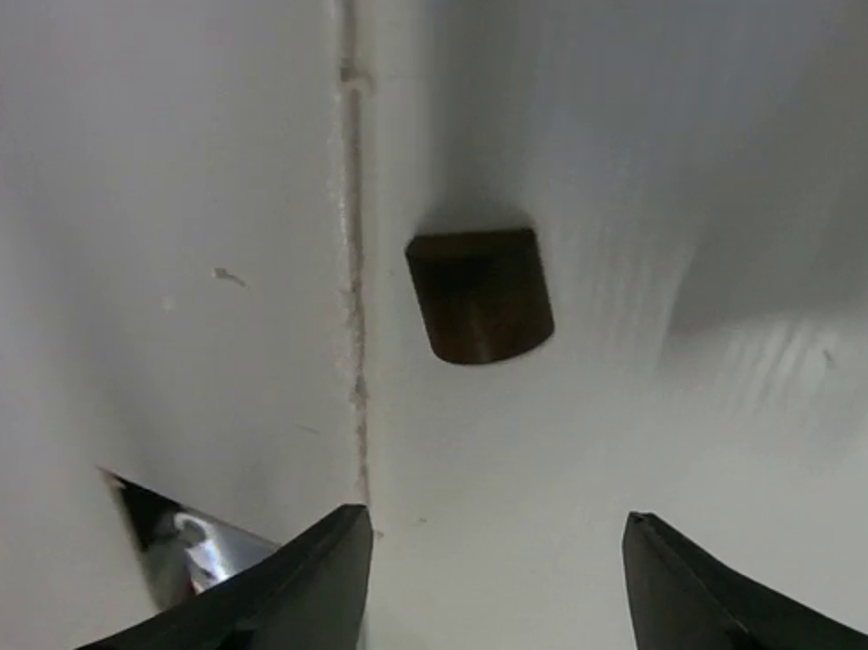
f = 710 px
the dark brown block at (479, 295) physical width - 3.1 centimeters.
